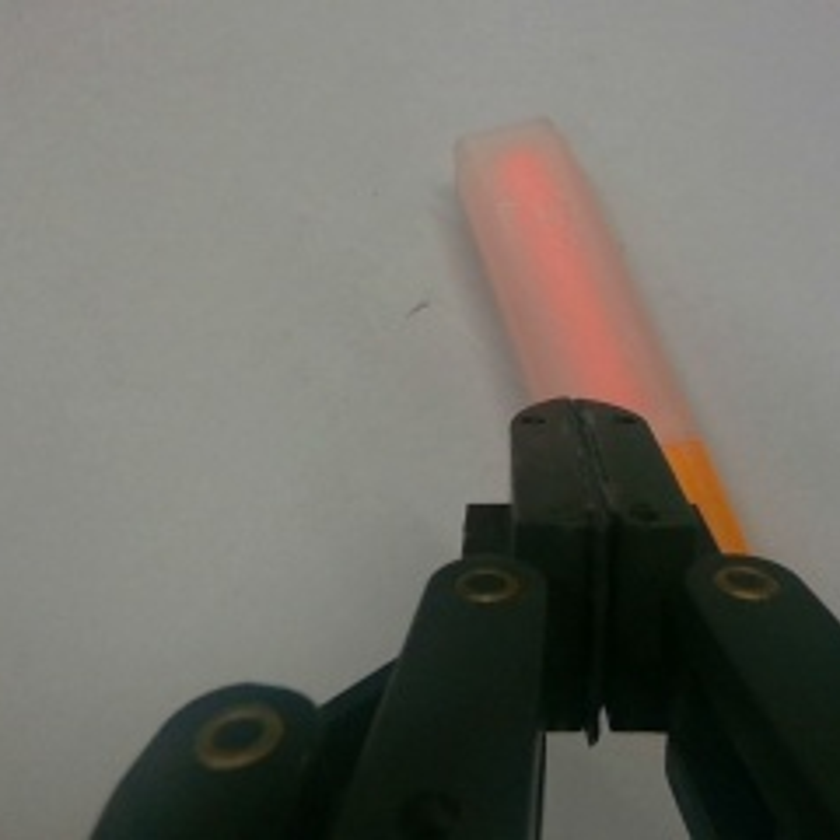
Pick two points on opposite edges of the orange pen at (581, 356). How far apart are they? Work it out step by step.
Physical span ≈ 2.9 cm
Edges: (523, 383), (654, 324)
Apparent span = √((654 − 523)² + (383 − 324)²) = 144 px
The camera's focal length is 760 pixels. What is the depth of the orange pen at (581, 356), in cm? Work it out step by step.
Distance = focal length × physical span ÷ apparent span = 760 × 2.9 ÷ 144 = 15.3 cm
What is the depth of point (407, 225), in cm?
17.2
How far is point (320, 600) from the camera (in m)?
0.141
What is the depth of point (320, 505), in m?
0.148
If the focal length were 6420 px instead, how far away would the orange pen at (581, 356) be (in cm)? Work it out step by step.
Distance = focal length × physical span ÷ apparent span = 6420 × 2.9 ÷ 144 = 129.3 cm
